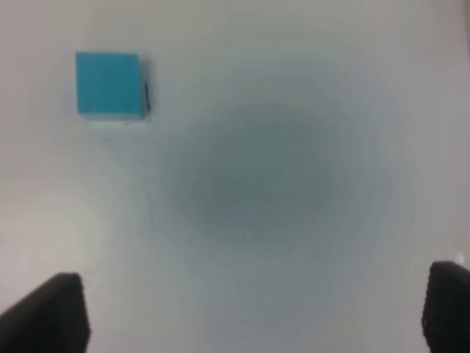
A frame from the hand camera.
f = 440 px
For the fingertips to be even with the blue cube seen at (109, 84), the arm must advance 7.8 in.
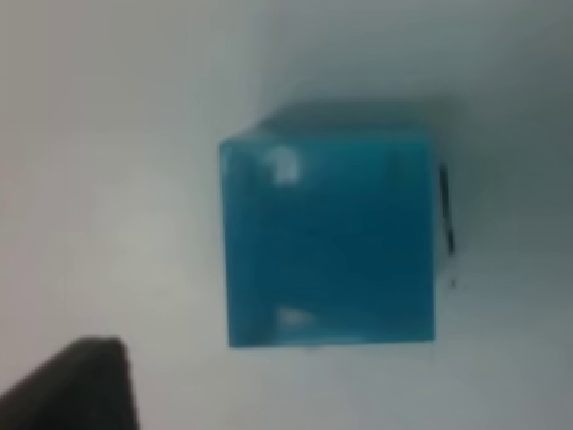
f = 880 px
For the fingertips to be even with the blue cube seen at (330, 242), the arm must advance 1.7 in.
